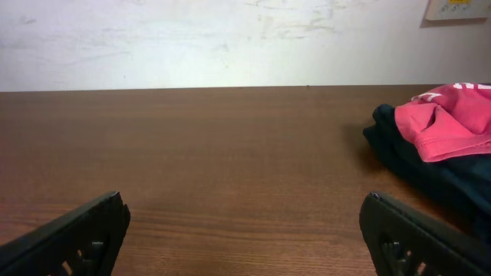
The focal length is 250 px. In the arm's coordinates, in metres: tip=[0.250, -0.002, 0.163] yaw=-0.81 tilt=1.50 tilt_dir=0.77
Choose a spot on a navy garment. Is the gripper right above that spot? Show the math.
Navy garment: pixel (453, 180)
Spot straight below the gripper: below the image
Error right in the image ≈ 0.221 m
Error up in the image ≈ 0.146 m
Image right, in the arm's axes = (cos(yaw), sin(yaw)) = (cos(-0.81), sin(-0.81)) = (0.689, -0.724)
Image up, in the arm's axes = (-sin(yaw), cos(yaw)) = (0.724, 0.689)
Move = error right × image right + error up × image up = 0.221 × (0.689, -0.724) + 0.146 × (0.724, 0.689) = (0.258, -0.059) m
Target = tip + move = (0.250, -0.002) + (0.258, -0.059) = (0.508, -0.061) m
Length of the move = √(0.258² + (-0.059)²) = 0.265 m
Lined up (within 0.02 m)? 0.265 ≥ 0.02, so no
